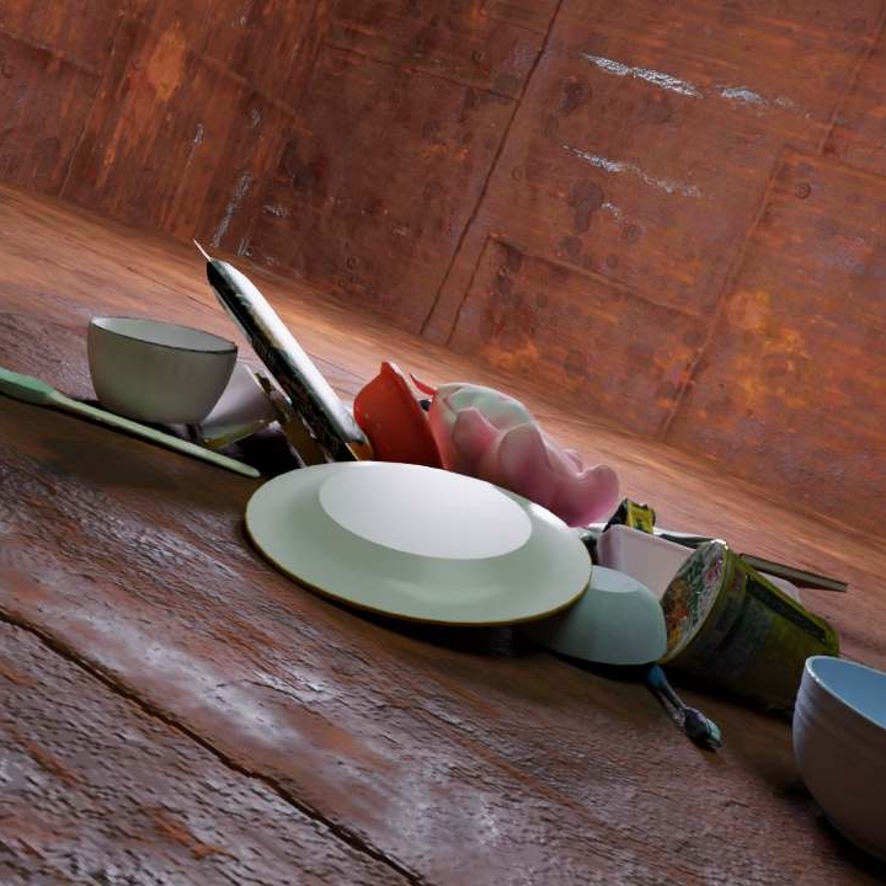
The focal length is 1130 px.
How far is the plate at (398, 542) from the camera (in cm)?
74.2
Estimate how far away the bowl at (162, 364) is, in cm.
90.1
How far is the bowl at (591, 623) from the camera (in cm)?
75.7
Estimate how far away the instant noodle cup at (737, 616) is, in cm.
79.7
